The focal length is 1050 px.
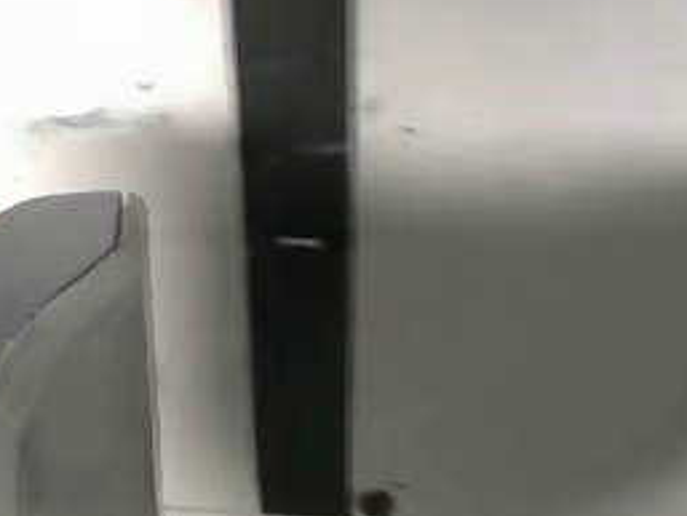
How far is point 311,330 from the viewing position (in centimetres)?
20.2

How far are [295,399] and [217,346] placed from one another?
0.064ft

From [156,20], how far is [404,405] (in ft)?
0.29

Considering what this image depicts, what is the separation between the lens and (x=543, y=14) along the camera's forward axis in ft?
0.56

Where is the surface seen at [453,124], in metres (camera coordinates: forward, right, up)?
(0.180, 0.017, 0.022)

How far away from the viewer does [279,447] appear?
0.713ft

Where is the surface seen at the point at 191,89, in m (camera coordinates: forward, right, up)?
(0.177, -0.026, 0.029)

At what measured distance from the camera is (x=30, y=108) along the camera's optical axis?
0.18 meters

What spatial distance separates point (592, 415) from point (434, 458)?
0.102 feet

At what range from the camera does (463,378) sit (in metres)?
0.21

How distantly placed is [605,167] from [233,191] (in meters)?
0.06

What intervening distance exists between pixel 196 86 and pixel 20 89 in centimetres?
3.1

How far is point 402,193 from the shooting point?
0.613 ft

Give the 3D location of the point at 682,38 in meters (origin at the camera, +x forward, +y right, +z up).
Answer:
(0.173, 0.051, 0.033)

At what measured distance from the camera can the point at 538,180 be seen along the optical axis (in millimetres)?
185

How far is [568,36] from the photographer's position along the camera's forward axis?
173 mm

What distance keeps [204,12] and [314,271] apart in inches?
2.05

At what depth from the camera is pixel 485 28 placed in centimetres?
17.2
